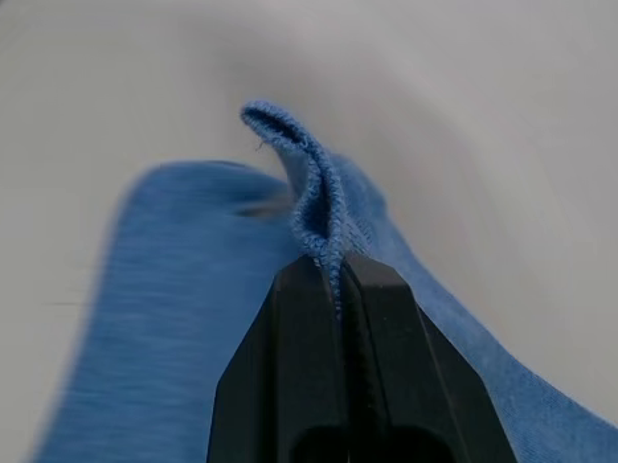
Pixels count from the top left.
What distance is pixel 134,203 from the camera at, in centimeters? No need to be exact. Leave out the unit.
20
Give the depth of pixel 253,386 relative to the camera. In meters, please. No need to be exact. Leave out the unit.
0.07
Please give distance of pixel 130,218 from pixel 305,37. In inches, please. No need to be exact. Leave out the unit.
7
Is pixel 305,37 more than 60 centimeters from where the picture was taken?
No.
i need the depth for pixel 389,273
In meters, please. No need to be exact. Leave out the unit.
0.08
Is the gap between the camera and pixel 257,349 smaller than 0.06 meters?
No.
